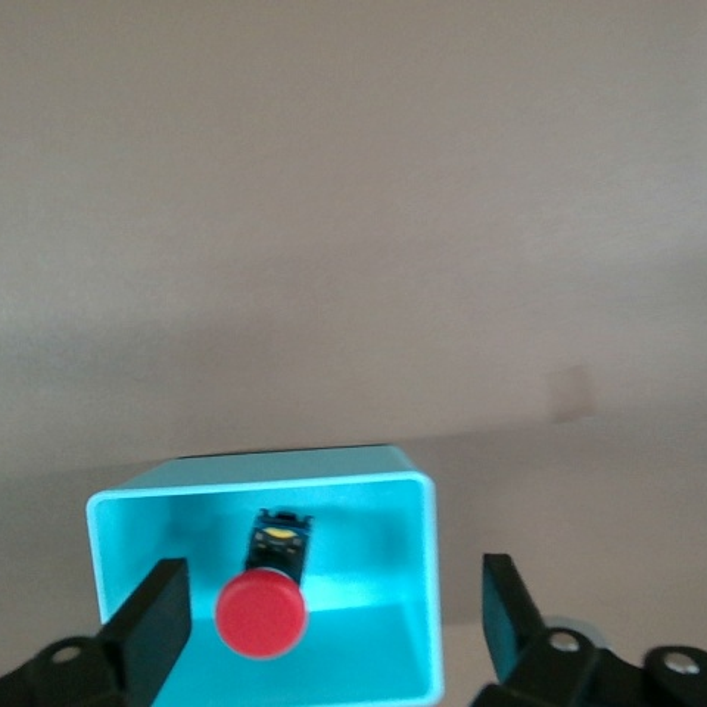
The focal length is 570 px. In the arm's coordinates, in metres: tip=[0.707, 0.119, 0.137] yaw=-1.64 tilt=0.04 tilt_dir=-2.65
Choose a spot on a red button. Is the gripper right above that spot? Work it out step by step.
Red button: at (259, 607)
Where the gripper would land: (346, 476)
Error right in the image ≈ -0.035 m
Error up in the image ≈ -0.046 m
Image right, in the arm's axes = (cos(yaw), sin(yaw)) = (cos(-1.64), sin(-1.64)) = (-0.069, -0.998)
Image up, in the arm's axes = (-sin(yaw), cos(yaw)) = (0.998, -0.069)
Move = error right × image right + error up × image up = -0.035 × (-0.069, -0.998) + (-0.046) × (0.998, -0.069) = (-0.043, 0.038) m
New position = tip + move = (0.707, 0.119) + (-0.043, 0.038) = (0.664, 0.157) m
Distance to move = √((-0.043)² + 0.038²) = 0.057 m
Lined up (within 0.02 m)? 0.057 ≥ 0.02, so no
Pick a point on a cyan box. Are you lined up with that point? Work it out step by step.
Cyan box: at (367, 648)
Where the gripper would land: (346, 476)
Error right in the image ≈ 0.008 m
Error up in the image ≈ -0.098 m
Image right, in the arm's axes = (cos(yaw), sin(yaw)) = (cos(-1.64), sin(-1.64)) = (-0.069, -0.998)
Image up, in the arm's axes = (-sin(yaw), cos(yaw)) = (0.998, -0.069)
Move = error right × image right + error up × image up = 0.008 × (-0.069, -0.998) + (-0.098) × (0.998, -0.069) = (-0.098, -0.001) m
New position = tip + move = (0.707, 0.119) + (-0.098, -0.001) = (0.609, 0.118) m
Distance to move = √((-0.098)² + (-0.001)²) = 0.098 m
Lined up (within 0.02 m)? 0.098 ≥ 0.02, so no
